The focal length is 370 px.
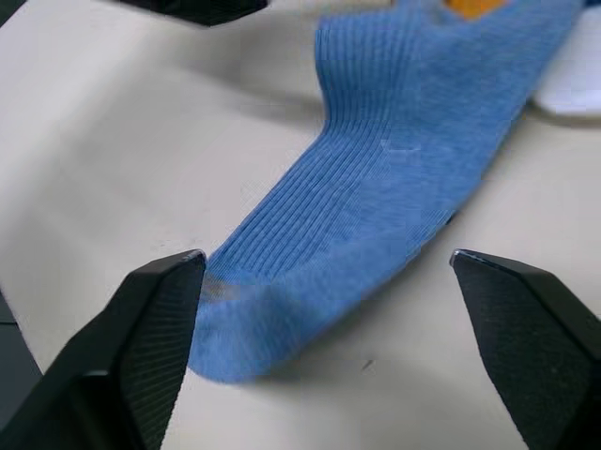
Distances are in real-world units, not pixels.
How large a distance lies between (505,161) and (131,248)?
181 mm

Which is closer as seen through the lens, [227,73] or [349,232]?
[349,232]

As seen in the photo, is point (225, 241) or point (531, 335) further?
point (225, 241)

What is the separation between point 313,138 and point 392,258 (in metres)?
0.088

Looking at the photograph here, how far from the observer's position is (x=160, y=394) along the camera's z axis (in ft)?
0.227

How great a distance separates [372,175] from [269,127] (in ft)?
0.248

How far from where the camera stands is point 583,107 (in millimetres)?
135

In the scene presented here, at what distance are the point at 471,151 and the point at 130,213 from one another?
179mm

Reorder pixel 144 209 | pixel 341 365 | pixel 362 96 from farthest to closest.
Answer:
pixel 144 209 → pixel 362 96 → pixel 341 365

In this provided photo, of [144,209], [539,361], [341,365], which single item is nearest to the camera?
[539,361]

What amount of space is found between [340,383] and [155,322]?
0.074 metres

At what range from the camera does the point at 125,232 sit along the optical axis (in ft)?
0.672

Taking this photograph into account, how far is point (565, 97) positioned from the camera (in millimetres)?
138

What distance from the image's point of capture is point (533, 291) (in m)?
0.070

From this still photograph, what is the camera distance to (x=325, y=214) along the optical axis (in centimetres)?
15.0

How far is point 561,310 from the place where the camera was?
65 mm

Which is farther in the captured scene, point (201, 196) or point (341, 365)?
point (201, 196)

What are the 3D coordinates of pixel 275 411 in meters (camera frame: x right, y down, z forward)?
(-0.008, 0.062, 0.122)

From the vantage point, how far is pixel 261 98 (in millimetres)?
216

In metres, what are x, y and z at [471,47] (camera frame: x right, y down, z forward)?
(0.064, -0.066, 0.136)

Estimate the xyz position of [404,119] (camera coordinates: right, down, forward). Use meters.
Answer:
(0.042, -0.042, 0.149)

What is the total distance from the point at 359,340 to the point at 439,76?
0.101 m

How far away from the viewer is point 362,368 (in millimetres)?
120
